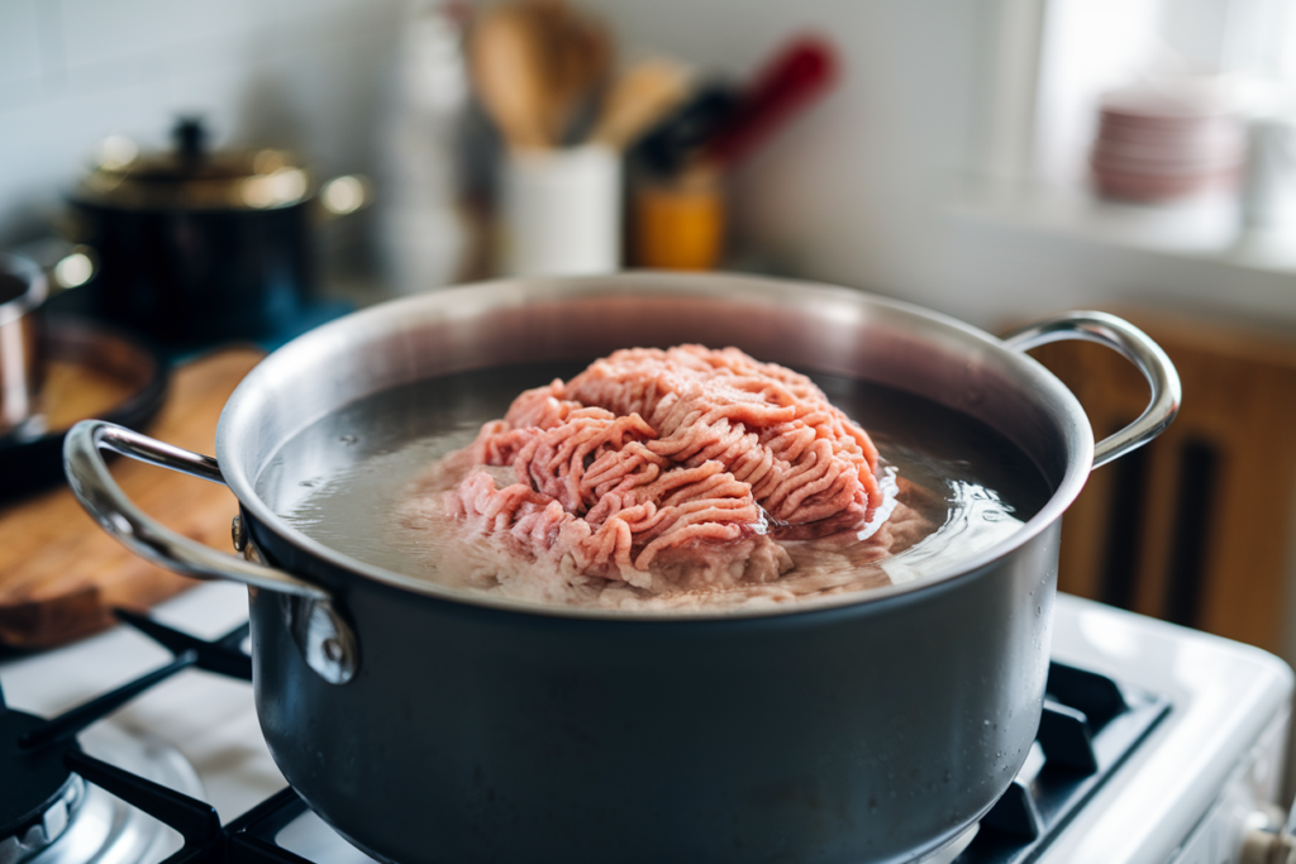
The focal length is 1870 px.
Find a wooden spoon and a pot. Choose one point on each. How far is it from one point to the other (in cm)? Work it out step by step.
Wooden spoon: pixel (641, 101), depth ≈ 180.4 cm
Pot: pixel (204, 235), depth ≈ 155.4 cm
Offset in the image plane ≈ 39.4 cm
Depth offset = 180.4 − 155.4 = 25.0 cm
Distance = √(offset in the image plane² + depth offset²) = √(39.4² + 25.0²) = 46.7 cm
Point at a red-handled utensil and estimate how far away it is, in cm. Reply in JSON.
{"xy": [775, 98], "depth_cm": 184.0}
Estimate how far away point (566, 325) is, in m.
1.208
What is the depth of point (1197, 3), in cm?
182.7
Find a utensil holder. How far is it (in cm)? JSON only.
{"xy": [561, 211], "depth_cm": 180.8}
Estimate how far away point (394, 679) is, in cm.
95.8
